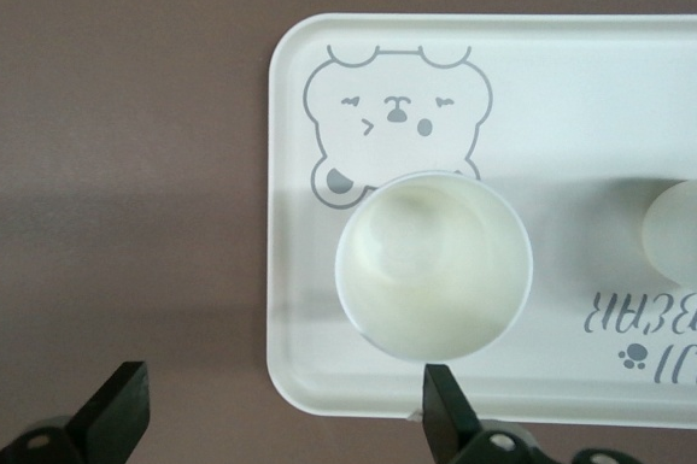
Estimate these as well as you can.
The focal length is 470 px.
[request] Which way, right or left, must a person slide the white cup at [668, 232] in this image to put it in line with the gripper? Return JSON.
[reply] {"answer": "left"}
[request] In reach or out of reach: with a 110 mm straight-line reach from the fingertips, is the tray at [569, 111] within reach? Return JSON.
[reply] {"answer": false}
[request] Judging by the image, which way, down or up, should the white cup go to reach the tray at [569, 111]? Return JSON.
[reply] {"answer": "up"}
